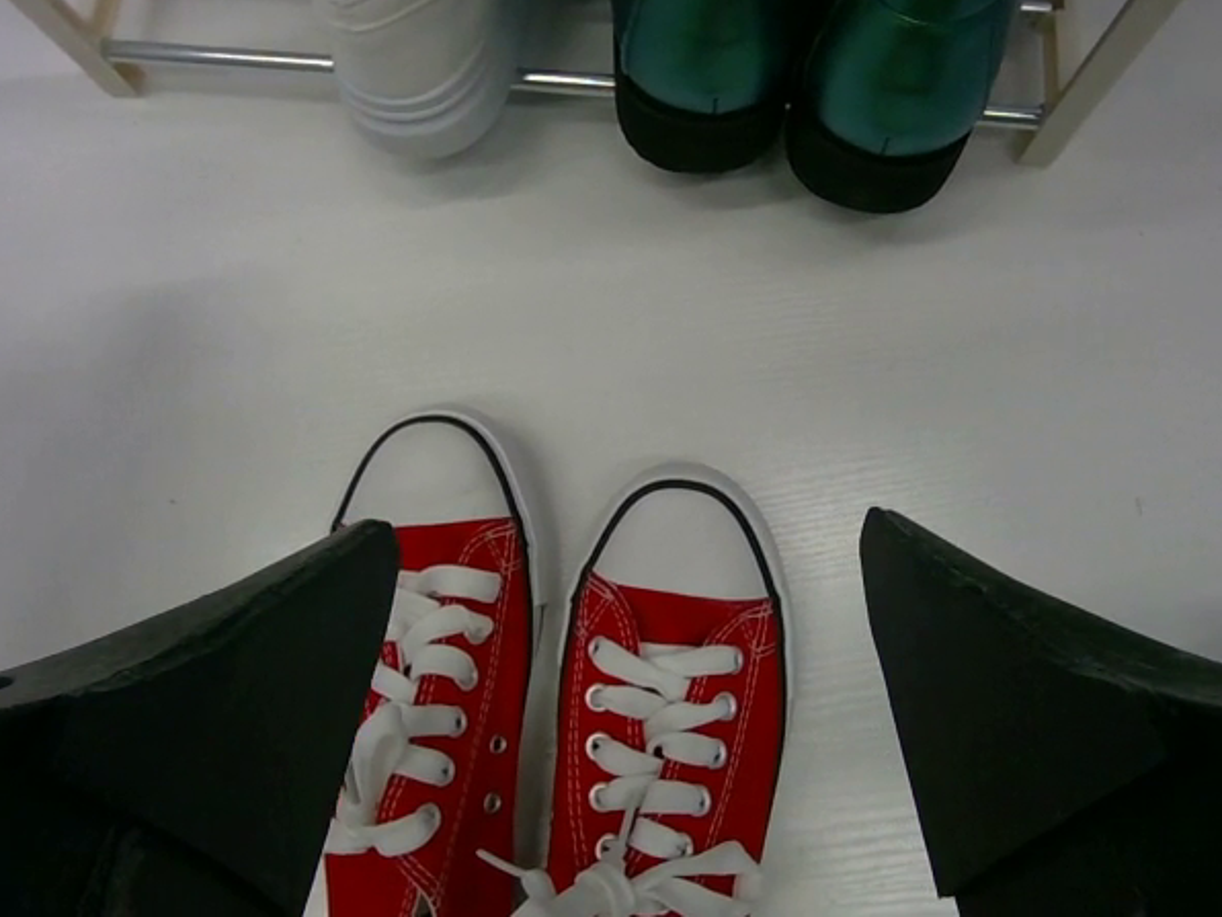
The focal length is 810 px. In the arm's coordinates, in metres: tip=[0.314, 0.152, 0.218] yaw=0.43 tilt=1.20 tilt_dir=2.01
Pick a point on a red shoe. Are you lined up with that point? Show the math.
Red shoe: pixel (675, 651)
Where the gripper would land if lowered vertically: (663, 614)
Gap right in the image ≈ 0.004 m
Gap up in the image ≈ -0.013 m
Image right, in the arm's axes = (cos(yaw), sin(yaw)) = (cos(0.43), sin(0.43)) = (0.909, 0.417)
Image up, in the arm's axes = (-sin(yaw), cos(yaw)) = (-0.417, 0.909)
Move = gap right * image right + gap up * image up = 0.004 * (0.909, 0.417) + (-0.013) * (-0.417, 0.909) = (0.009, -0.010) m
Target = tip + move = (0.314, 0.152) + (0.009, -0.010) = (0.323, 0.142) m
Length of the move = sqrt(0.009^2 + (-0.010)^2) = 0.013 m
Lined up (within 0.02 m)? 0.013 < 0.02, so yes
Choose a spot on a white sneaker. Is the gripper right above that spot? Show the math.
White sneaker: pixel (425, 9)
Where the gripper would land if lowered vertically: (663, 614)
Gap right in the image ≈ -0.081 m
Gap up in the image ≈ 0.212 m
Image right, in the arm's axes = (cos(yaw), sin(yaw)) = (cos(0.43), sin(0.43)) = (0.909, 0.417)
Image up, in the arm's axes = (-sin(yaw), cos(yaw)) = (-0.417, 0.909)
Move = gap right * image right + gap up * image up = -0.081 * (0.909, 0.417) + 0.212 * (-0.417, 0.909) = (-0.162, 0.159) m
Target = tip + move = (0.314, 0.152) + (-0.162, 0.159) = (0.152, 0.311) m
Length of the move = sqrt((-0.162)^2 + 0.159^2) = 0.227 m
Lined up (within 0.02 m)? 0.227 >= 0.02, so no
